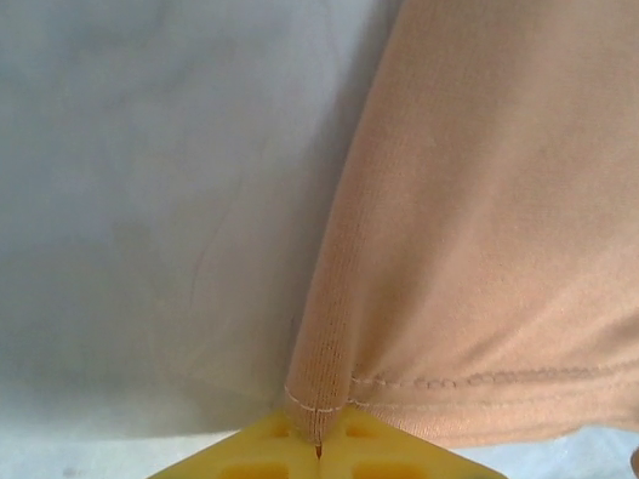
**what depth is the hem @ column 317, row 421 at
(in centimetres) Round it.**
I'd say 8 centimetres.

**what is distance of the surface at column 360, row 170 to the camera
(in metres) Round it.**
It's 0.06 metres away.

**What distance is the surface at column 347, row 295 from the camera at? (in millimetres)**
I'd estimate 74 millimetres.

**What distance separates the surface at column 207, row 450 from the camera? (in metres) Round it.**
It's 0.07 metres away.

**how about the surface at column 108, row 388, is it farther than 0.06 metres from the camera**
Yep.

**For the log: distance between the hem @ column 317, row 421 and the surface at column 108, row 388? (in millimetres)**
roughly 35 millimetres

